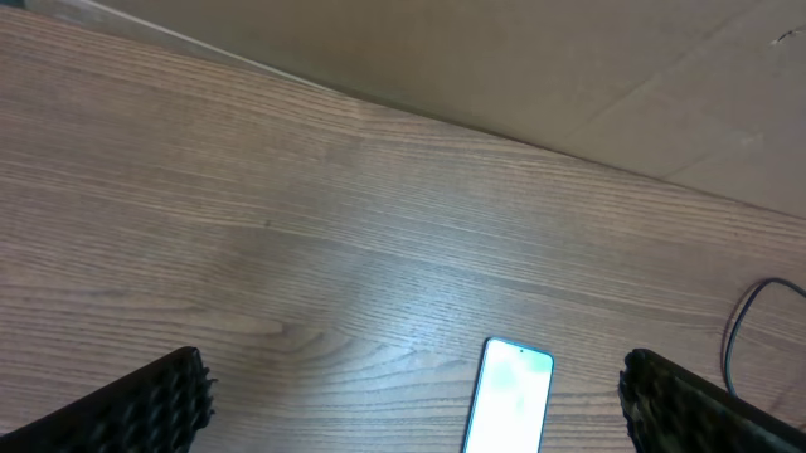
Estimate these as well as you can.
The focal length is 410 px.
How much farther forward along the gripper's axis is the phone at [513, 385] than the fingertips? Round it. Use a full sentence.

Ignoring sideways offset, the phone at [513, 385] is ahead of the fingertips along the tool axis by 23 cm.

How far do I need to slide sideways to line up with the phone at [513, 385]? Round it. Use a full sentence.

The sideways correction needed to align the end effector with the phone at [513, 385] is 11 cm right.

